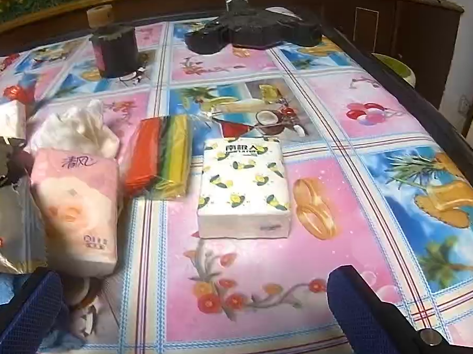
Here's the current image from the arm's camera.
Does the pink tissue pack at [74, 187] sit sideways between the white tissue pack at [244, 194] and the image's right edge?
A: yes
B: no
B
If the tan cap at [100, 16] is ranked as more distant from the camera than the white tissue pack at [244, 194], is that ranking correct or wrong?
A: correct
B: wrong
A
Would 'it's to the right of the pink tissue pack at [74, 187]' be a correct hint for locating the white tissue pack at [244, 194] in this photo?
A: yes
B: no
A
If the white cloth at [77, 130] must end up exactly halfway across the photo, which way does it travel, left or right?
A: right
B: left
A
If a grayscale depth render shows close things white and distant things black, which would be whiter, the tan cap at [100, 16] or the pink tissue pack at [74, 187]?
A: the pink tissue pack
B: the tan cap
A
